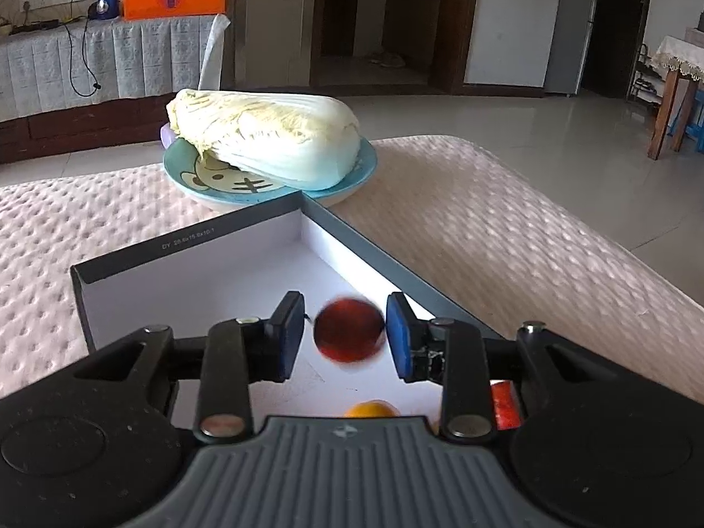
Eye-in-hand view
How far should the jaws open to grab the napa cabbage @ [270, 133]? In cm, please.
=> About 8.1 centimeters.
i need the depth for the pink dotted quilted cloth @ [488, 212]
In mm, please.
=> It's roughly 389 millimeters from the lens.
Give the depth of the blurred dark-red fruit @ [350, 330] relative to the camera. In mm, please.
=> The depth is 141 millimeters.
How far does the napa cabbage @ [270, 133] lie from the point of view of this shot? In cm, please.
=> Roughly 35.1 centimeters.
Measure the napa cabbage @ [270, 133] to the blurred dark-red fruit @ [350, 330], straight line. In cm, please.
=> Somewhere around 24.4 centimeters.
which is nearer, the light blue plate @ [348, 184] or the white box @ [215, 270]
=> The white box is nearer the lens.
